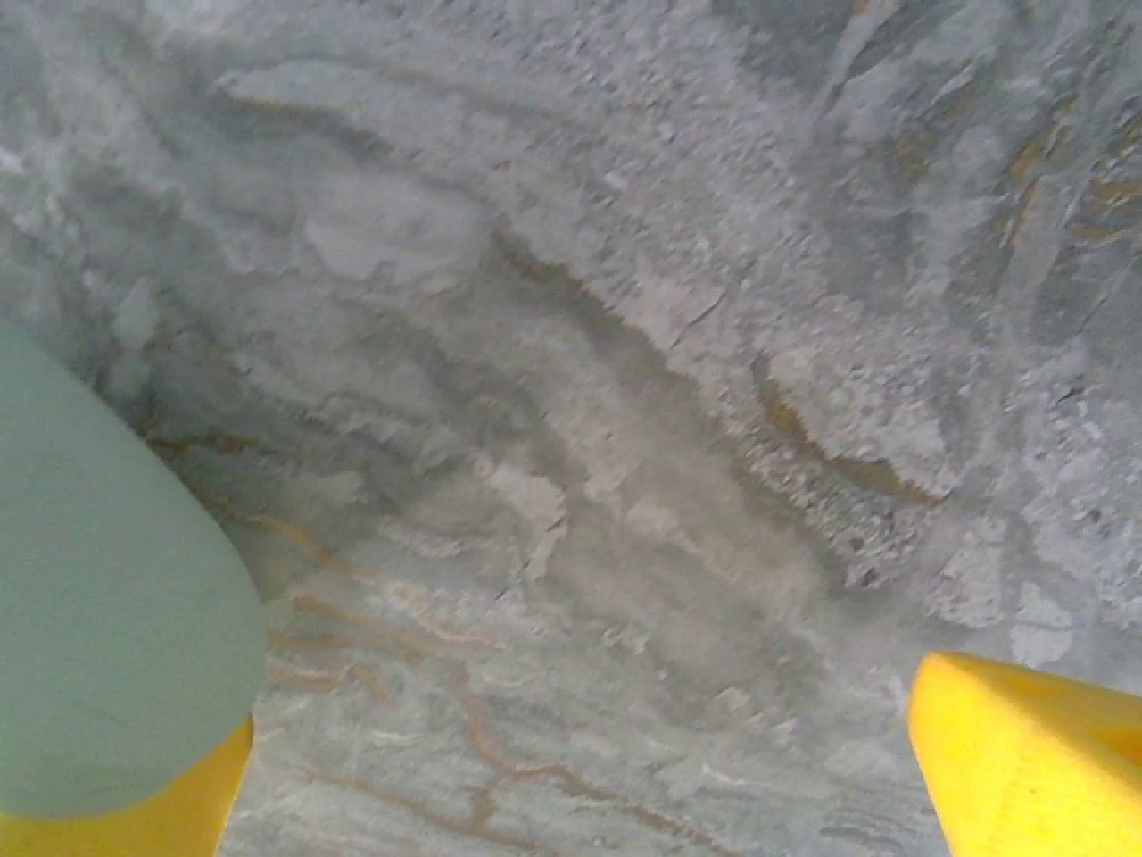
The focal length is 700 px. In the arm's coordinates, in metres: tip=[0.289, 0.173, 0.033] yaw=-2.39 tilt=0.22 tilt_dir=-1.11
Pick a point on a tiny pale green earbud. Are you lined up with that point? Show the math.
Tiny pale green earbud: at (81, 723)
Where the gripper would land: (572, 621)
Gap right in the image ~ -0.047 m
Gap up in the image ~ 0.016 m, ignoring height (the point only appears below the landing spot because of the viewpoint)
Image right, in the arm's axes = (cos(yaw), sin(yaw)) = (cos(-2.39), sin(-2.39)) = (-0.731, -0.683)
Image up, in the arm's axes = (-sin(yaw), cos(yaw)) = (0.683, -0.731)
Move = gap right * image right + gap up * image up = -0.047 * (-0.731, -0.683) + 0.016 * (0.683, -0.731) = (0.045, 0.020) m
Goal = tip + move = (0.289, 0.173) + (0.045, 0.020) = (0.334, 0.193) m
Length of the move = sqrt(0.045**2 + 0.020**2) = 0.049 m
Lined up (within 0.02 m)? 0.049 >= 0.02, so no
